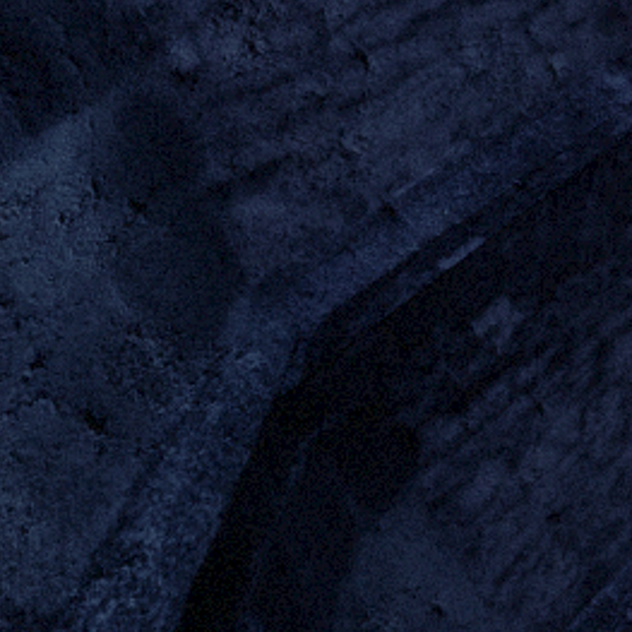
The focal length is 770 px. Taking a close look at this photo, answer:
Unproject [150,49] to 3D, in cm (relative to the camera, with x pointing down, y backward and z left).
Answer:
(-76, -237, 44)

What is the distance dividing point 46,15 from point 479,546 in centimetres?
228

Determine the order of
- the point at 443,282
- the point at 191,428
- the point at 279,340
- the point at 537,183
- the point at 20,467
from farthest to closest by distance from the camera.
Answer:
the point at 537,183, the point at 443,282, the point at 279,340, the point at 191,428, the point at 20,467

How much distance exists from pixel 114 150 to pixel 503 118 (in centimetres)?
152

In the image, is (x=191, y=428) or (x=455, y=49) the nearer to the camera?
(x=191, y=428)

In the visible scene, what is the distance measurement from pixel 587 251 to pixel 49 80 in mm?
1994

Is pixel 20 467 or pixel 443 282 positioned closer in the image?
pixel 20 467

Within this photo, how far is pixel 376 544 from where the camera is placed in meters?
2.73

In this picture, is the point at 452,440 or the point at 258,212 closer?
the point at 258,212

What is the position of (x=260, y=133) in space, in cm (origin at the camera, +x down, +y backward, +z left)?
(-58, -256, 15)

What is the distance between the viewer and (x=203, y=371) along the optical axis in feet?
7.48

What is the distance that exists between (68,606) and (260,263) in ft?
4.15

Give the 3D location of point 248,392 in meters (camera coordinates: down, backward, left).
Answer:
(0.22, -2.28, 0.16)

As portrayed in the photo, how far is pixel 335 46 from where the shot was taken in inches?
103

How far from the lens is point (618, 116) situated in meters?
3.07

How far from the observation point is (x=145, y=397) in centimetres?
208

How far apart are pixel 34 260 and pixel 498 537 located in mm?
2029

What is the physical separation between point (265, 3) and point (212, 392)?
1.22 metres

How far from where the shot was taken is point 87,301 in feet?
6.58

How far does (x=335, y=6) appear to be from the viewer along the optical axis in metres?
2.60

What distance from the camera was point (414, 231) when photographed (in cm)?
279

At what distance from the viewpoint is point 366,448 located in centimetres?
265

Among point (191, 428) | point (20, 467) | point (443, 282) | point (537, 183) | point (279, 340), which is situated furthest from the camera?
point (537, 183)
